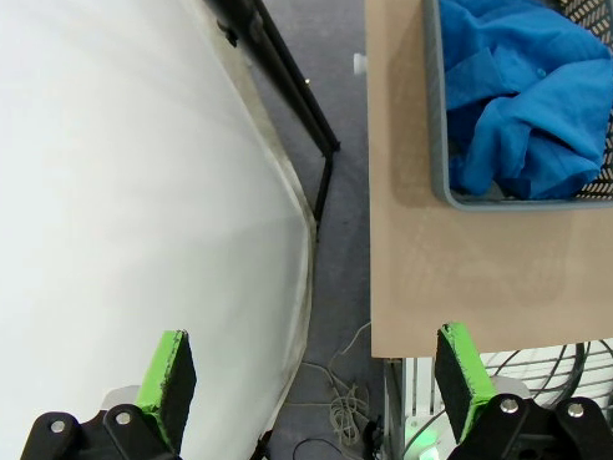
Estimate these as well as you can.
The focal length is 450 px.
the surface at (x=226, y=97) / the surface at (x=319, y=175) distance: 39 centimetres
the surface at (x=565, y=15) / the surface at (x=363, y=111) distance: 92 centimetres
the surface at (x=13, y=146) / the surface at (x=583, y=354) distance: 85 centimetres
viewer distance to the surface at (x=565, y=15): 49 centimetres
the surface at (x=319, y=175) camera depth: 143 centimetres
